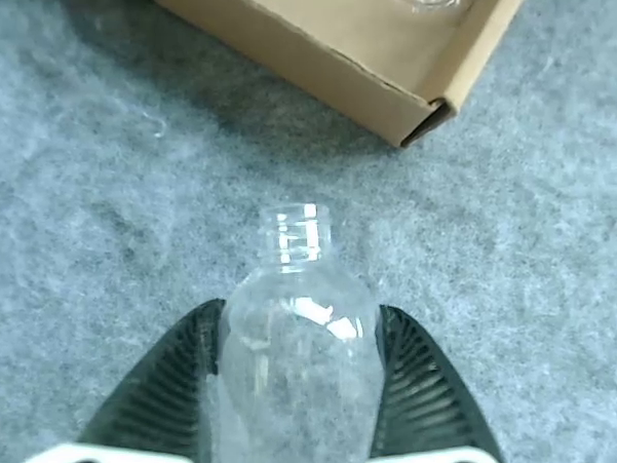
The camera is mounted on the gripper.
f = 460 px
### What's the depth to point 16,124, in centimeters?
It's roughly 15.2cm from the lens.

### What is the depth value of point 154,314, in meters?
Looks like 0.149m.

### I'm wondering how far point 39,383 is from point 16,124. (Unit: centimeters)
The distance is about 8.2cm.

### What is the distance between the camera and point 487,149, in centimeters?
It's about 16.6cm away.

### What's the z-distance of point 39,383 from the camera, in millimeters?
The camera is 144mm from point 39,383.

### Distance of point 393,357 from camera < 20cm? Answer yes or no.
yes

